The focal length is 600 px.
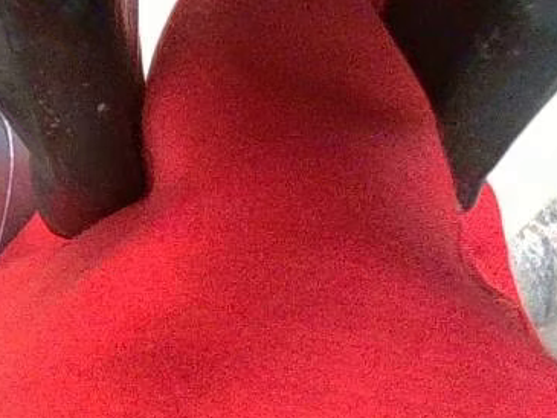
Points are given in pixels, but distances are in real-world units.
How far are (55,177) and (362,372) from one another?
0.038 metres

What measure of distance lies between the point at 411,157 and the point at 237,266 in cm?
2.1

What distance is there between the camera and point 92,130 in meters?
0.060

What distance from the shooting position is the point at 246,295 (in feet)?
0.182

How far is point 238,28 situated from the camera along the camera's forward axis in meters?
0.071

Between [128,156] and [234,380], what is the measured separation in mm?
27

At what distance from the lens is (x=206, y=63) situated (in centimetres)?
6.9

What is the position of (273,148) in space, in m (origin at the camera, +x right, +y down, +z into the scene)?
(-0.001, -0.006, 0.060)

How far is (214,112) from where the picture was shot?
0.215ft

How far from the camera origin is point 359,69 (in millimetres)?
70

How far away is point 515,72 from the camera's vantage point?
6.3 cm

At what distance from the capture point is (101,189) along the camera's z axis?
6.6 centimetres

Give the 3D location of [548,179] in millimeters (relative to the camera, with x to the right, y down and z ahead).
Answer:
(304, -32, 723)

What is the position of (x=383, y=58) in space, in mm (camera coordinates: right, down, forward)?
(12, -17, 72)

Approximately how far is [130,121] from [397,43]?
0.036 metres

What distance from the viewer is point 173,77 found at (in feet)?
0.225

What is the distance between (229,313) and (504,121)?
0.116 ft
